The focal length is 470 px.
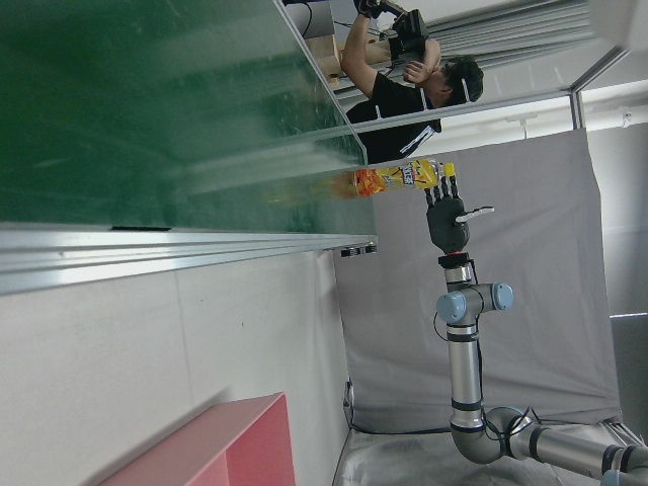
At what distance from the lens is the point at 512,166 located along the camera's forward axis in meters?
1.638

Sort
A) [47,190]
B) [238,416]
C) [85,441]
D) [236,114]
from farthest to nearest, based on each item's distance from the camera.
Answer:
[238,416] → [85,441] → [236,114] → [47,190]

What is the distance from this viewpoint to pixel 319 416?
4.106ft

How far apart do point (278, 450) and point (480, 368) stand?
0.738 metres

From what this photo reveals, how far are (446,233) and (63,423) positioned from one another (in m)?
1.084

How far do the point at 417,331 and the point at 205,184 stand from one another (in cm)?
155.8

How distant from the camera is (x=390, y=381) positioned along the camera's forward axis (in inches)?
69.02

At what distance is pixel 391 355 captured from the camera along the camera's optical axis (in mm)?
1750

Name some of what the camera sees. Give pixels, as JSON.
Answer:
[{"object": "person", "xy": [406, 91]}]

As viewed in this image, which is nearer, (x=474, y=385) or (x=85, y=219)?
(x=85, y=219)

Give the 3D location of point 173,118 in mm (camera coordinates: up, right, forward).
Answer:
(62, -77, 236)

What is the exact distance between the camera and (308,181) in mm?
573

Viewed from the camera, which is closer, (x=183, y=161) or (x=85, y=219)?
(x=85, y=219)

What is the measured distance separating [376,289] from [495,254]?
17.46 inches

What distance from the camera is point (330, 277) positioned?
5.468ft

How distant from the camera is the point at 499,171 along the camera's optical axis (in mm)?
1649

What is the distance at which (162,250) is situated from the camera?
0.691 ft

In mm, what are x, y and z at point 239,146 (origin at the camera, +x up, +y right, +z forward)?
(68, -61, 331)
